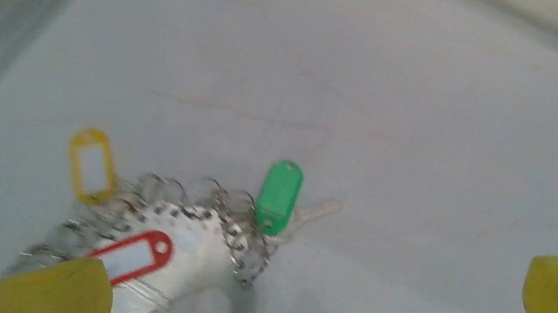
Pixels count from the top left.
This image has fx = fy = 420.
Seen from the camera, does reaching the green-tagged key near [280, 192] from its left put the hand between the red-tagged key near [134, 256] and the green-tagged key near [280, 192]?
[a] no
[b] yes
[b]
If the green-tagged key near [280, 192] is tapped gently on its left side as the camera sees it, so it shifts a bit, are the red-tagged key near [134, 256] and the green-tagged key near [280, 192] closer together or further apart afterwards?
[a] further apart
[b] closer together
[a]
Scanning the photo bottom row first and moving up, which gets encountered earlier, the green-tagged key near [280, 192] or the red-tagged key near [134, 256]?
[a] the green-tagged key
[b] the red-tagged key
[b]
